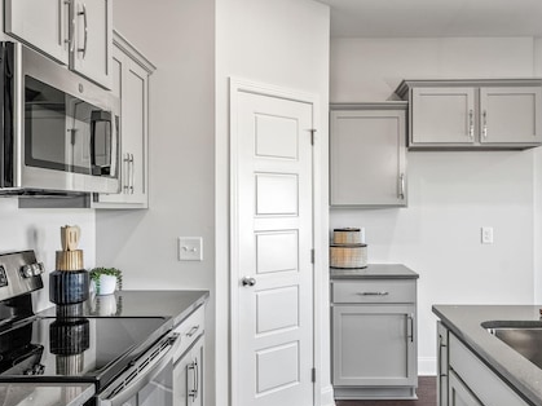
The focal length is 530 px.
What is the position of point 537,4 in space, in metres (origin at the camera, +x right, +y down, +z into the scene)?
(1.77, -1.32, 3.49)

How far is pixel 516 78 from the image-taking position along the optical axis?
375cm

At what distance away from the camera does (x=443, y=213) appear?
4150 mm

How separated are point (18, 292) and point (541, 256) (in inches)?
148

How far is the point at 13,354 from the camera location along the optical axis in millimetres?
1614

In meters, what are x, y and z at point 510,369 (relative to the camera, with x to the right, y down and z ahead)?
(0.65, 0.45, 1.40)

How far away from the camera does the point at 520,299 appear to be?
4.07 m

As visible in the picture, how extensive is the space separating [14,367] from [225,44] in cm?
204

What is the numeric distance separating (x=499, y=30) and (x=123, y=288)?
129 inches

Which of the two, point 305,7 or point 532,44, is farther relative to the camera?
point 532,44

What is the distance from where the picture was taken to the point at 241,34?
303cm

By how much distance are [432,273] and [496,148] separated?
1.08m

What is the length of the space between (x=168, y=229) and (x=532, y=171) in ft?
9.49

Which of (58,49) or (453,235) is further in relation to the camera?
(453,235)

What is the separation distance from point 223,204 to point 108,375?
1.55m

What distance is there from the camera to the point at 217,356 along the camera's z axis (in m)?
2.89

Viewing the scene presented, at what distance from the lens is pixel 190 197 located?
2920 mm

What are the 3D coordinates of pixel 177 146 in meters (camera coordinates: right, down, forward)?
(-0.51, -0.31, 2.93)

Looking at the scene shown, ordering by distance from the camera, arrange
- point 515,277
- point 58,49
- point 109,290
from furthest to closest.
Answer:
1. point 515,277
2. point 109,290
3. point 58,49

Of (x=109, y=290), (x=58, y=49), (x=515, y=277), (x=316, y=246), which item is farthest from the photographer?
(x=515, y=277)

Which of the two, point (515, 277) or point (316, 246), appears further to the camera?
point (515, 277)

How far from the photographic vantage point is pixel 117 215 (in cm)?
294

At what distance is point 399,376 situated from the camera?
11.5ft
